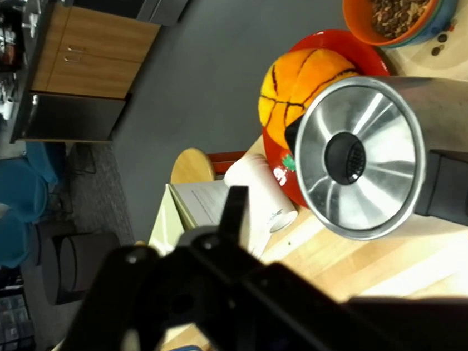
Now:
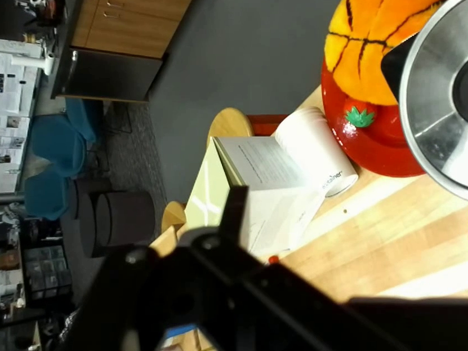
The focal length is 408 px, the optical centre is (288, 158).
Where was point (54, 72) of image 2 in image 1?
[13, 116]
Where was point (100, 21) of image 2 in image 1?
[61, 65]
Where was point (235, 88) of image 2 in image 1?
[199, 126]
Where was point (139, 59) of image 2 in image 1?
[102, 100]
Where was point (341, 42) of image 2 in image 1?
[270, 104]
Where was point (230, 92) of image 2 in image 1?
[193, 131]
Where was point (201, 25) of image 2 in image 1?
[163, 65]
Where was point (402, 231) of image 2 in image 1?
[335, 258]
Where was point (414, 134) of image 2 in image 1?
[306, 188]
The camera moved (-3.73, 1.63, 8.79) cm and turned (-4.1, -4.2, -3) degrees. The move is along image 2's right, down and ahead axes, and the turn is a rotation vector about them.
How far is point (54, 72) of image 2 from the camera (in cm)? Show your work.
Match in image 1: (13, 116)
Lens distortion: small
Without the rotation = (13, 116) rotated by (4.1, 4.2, 3) degrees = (55, 76)
Disparity in y = 76 − 72 = 4 px, too small to triangulate
Estimated depth ≈ 369.8 cm
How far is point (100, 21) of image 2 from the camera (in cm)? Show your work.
Match in image 1: (61, 65)
Lens distortion: small
Without the rotation = (61, 65) rotated by (4.1, 4.2, 3) degrees = (100, 27)
Disparity in y = 27 − 21 = 6 px, too small to triangulate
Estimated depth ≈ 331.7 cm
